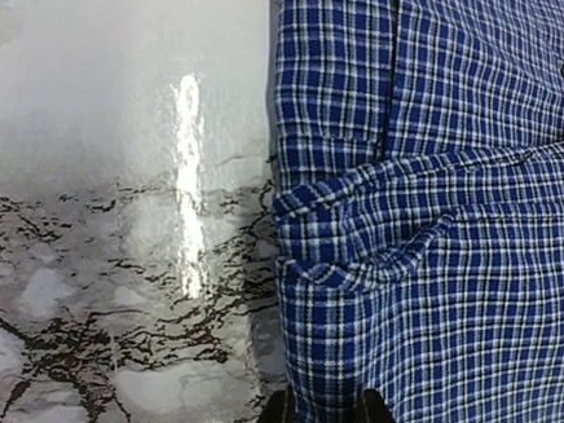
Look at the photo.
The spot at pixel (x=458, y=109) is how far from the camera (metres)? Roughly 0.131m.
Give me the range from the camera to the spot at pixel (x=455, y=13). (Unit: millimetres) Depth: 128mm.
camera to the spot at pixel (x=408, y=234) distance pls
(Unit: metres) Around 0.125m.
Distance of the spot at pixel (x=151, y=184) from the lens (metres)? Estimated at 0.114m.
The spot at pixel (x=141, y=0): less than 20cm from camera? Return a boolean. true
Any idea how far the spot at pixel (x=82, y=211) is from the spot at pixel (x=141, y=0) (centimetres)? Roughly 6.1cm.
